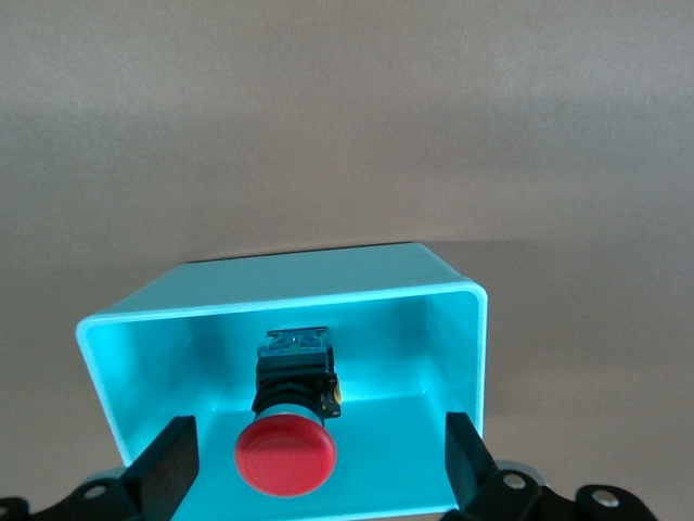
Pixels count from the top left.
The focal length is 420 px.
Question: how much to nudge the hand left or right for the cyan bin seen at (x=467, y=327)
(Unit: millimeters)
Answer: right: 56

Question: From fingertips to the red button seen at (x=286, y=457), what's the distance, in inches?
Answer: 0.7

